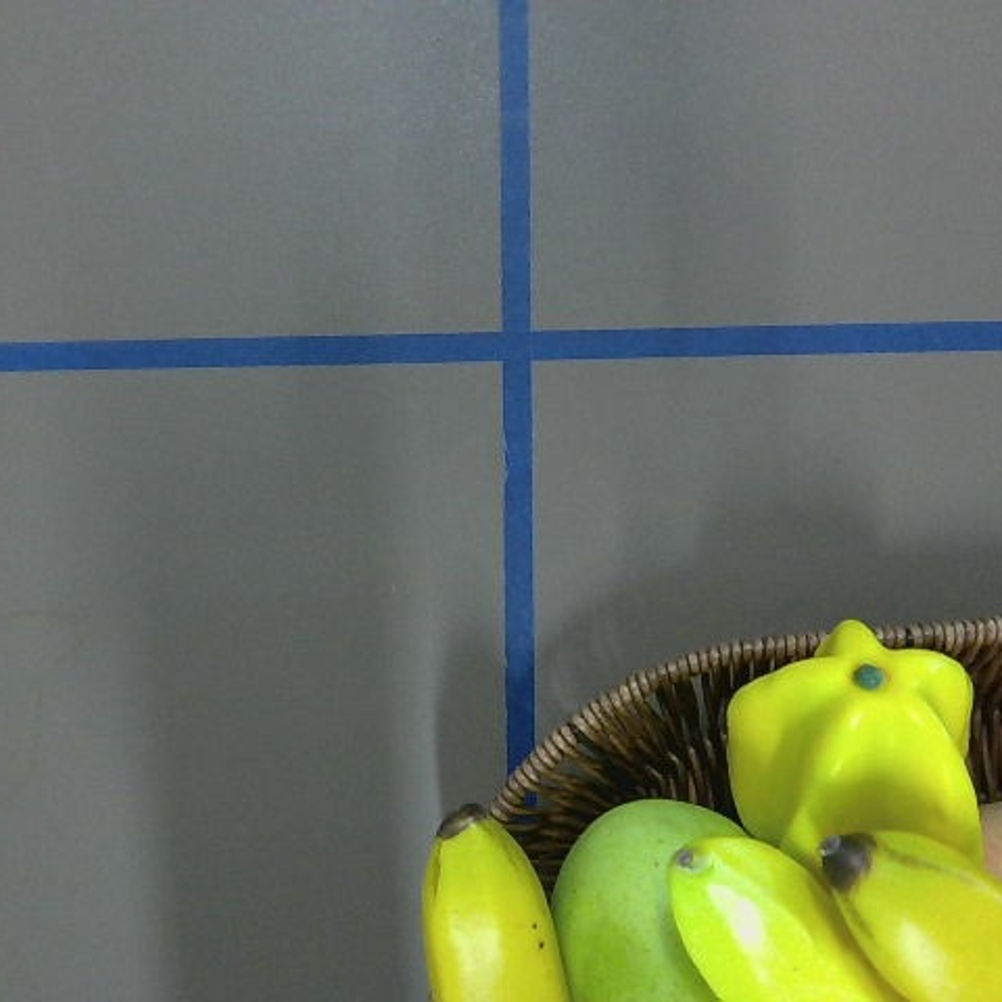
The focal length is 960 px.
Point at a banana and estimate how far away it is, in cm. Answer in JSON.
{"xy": [491, 948], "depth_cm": 25.3}
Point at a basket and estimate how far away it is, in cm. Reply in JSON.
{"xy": [650, 740], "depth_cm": 30.8}
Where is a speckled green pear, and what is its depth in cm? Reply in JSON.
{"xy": [623, 948], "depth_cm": 26.1}
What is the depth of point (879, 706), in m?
0.235
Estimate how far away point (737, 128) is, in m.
0.329
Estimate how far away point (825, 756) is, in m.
0.238
